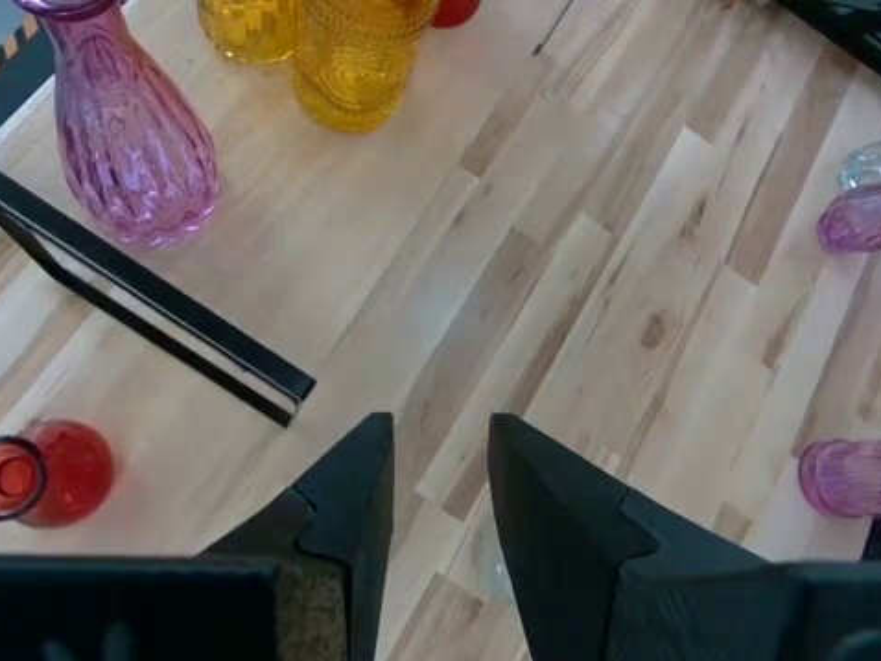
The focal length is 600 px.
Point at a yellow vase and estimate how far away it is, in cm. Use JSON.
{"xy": [360, 35], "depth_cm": 25.7}
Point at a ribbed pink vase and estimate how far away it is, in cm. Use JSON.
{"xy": [135, 137], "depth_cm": 23.4}
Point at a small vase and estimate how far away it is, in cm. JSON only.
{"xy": [876, 212], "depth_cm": 51.6}
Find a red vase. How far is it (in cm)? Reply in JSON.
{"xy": [32, 475], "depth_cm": 31.3}
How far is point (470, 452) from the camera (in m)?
0.458
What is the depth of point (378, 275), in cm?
31.9
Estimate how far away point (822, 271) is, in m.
0.560
